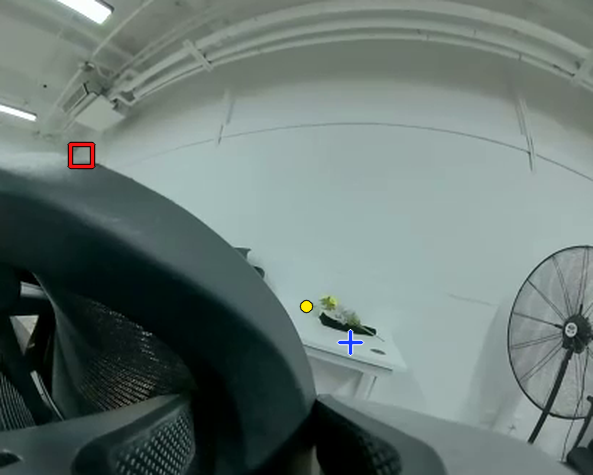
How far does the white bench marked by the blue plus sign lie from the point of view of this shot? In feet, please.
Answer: about 3.8 feet
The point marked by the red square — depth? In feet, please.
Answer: about 12.2 feet
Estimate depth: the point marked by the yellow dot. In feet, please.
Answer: about 5.3 feet
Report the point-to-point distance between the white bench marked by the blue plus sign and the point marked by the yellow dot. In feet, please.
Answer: about 1.7 feet
